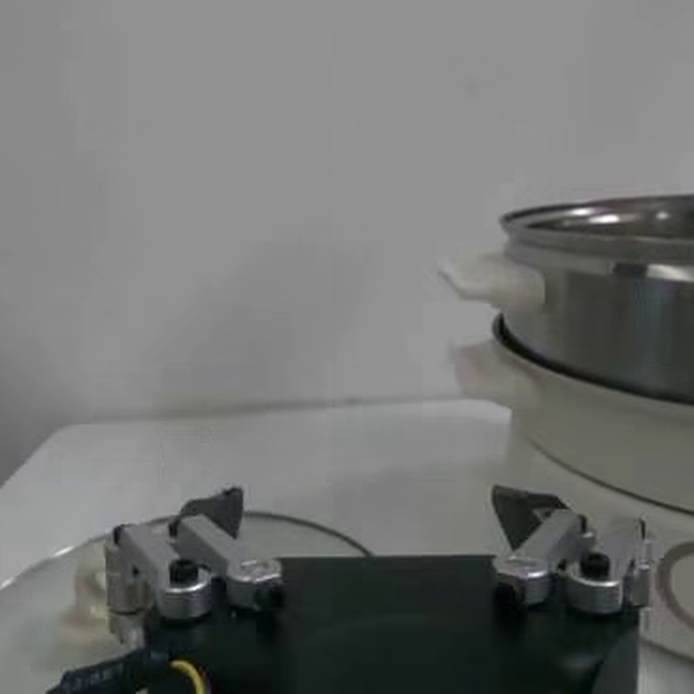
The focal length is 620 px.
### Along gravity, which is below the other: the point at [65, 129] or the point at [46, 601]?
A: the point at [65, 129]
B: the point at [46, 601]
B

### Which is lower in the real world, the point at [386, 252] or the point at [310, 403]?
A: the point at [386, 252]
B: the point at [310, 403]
B

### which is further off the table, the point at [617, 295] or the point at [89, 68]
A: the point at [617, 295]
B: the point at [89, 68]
B

